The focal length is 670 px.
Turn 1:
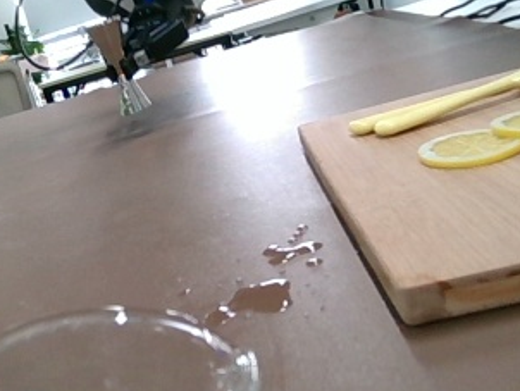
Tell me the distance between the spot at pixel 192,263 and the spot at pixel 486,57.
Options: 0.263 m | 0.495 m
0.495 m
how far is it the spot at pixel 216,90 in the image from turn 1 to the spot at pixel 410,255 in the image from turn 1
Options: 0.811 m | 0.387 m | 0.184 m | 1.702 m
0.811 m
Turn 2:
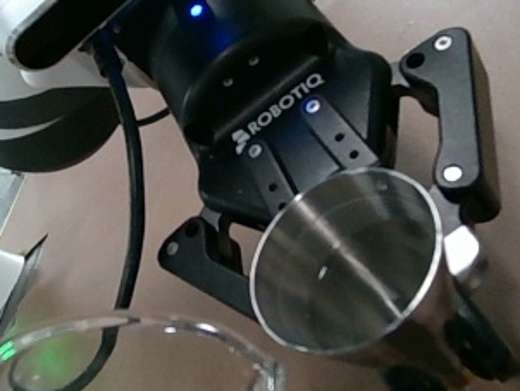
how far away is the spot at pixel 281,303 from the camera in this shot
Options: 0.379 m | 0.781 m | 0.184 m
0.184 m
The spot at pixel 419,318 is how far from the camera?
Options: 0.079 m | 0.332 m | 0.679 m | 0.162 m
0.162 m
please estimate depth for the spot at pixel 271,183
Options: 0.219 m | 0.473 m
0.219 m
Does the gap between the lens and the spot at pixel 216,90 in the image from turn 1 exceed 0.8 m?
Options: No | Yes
Yes
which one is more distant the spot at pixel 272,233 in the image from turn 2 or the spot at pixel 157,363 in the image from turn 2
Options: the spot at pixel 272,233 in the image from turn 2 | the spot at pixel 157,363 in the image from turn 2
the spot at pixel 272,233 in the image from turn 2
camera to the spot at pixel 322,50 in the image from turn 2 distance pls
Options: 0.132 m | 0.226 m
0.226 m
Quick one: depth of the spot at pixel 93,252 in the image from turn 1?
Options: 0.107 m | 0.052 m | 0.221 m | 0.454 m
0.454 m
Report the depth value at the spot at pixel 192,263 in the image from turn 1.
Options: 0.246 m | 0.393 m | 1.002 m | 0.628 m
0.393 m
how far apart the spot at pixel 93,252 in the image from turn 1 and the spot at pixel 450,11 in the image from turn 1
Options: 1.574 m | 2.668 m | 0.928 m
0.928 m
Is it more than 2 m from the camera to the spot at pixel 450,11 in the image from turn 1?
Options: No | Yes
No
